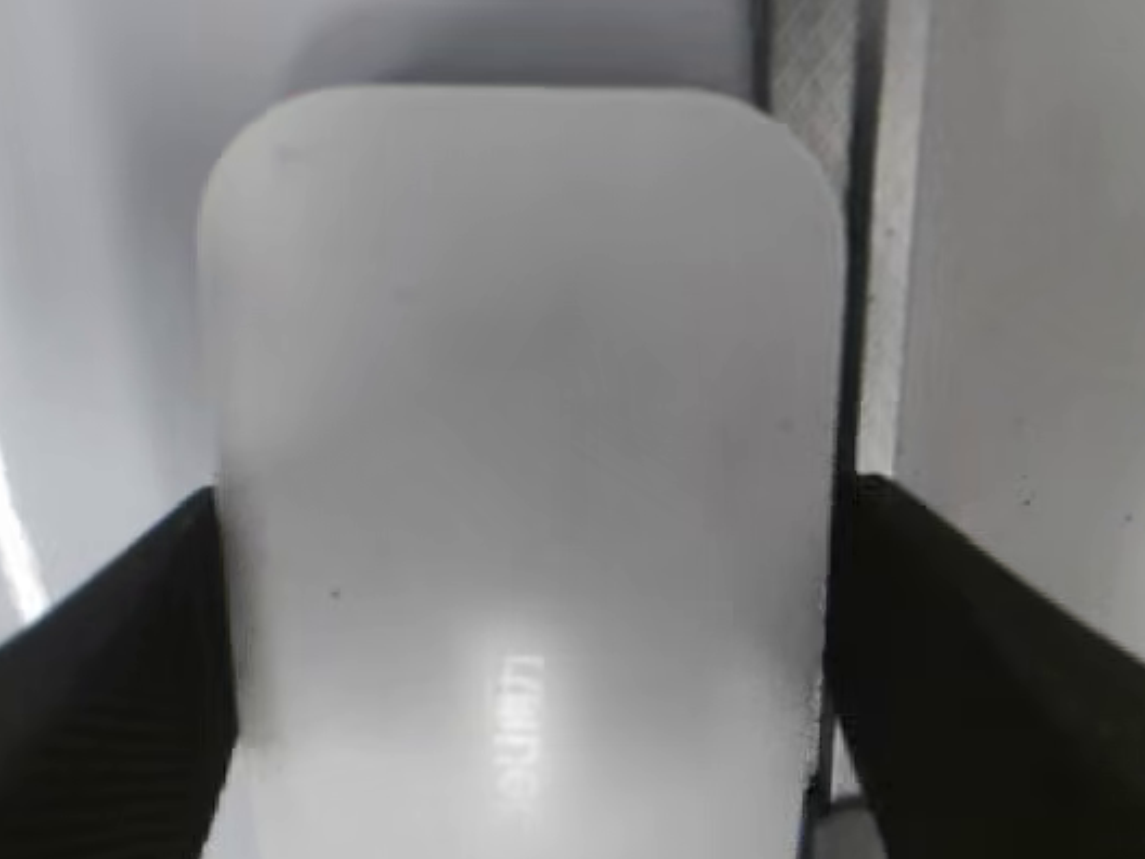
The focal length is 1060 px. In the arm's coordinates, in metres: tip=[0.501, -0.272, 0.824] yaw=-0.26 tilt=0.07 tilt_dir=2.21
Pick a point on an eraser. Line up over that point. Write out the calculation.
Eraser: at (523, 389)
Going straight down, the gripper lands at: (539, 550)
Error right in the picture ≈ -0.001 m
Error up in the picture ≈ 0.026 m
Picture right, in the arm's axes = (cos(yaw), sin(yaw)) = (cos(-0.26), sin(-0.26)) = (0.966, -0.257)
Picture up, in the arm's axes = (-sin(yaw), cos(yaw)) = (0.257, 0.966)
Move = error right · picture right + error up · picture up = -0.001 · (0.966, -0.257) + 0.026 · (0.257, 0.966) = (0.006, 0.025) m
New position = tip + move = (0.501, -0.272) + (0.006, 0.025) = (0.507, -0.247) m
Length of the move = √(0.006² + 0.025²) = 0.026 m
Lined up to begin with (within 0.02 m)? 0.026 ≥ 0.02, so no
